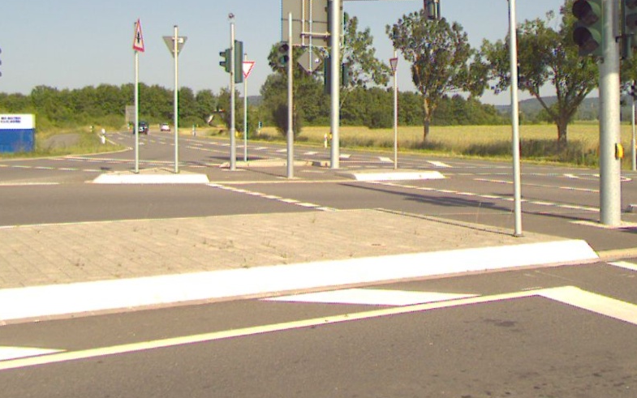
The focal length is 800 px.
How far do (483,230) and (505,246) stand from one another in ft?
2.57

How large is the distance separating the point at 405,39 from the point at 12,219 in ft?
176

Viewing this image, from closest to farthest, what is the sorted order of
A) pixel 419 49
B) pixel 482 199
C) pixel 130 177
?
pixel 482 199 < pixel 130 177 < pixel 419 49

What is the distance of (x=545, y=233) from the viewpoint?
8.61m

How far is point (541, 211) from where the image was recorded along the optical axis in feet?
38.1

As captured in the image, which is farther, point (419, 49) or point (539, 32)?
point (419, 49)

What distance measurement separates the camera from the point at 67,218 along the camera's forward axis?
946 centimetres

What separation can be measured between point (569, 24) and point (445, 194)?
4.34 metres

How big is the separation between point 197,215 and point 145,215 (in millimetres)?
639

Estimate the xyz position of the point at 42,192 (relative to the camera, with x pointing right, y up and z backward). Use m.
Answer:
(-4.55, 0.11, -13.23)

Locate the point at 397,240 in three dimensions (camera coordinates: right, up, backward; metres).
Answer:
(0.78, -0.38, -8.01)

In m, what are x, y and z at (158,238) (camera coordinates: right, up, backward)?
(-1.59, -0.37, -8.01)

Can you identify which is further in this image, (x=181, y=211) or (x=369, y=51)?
(x=369, y=51)

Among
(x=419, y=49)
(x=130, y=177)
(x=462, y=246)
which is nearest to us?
(x=462, y=246)

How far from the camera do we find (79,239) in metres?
7.81

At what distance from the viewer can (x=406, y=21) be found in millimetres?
56891

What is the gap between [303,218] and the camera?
9.47 metres

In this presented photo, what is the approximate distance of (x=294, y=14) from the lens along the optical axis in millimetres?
24619

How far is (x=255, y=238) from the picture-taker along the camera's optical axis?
8.01 meters

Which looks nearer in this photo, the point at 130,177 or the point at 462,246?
the point at 462,246

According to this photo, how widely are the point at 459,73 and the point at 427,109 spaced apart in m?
5.06

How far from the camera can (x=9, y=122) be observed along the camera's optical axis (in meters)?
28.8

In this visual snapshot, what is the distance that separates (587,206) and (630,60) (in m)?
31.0
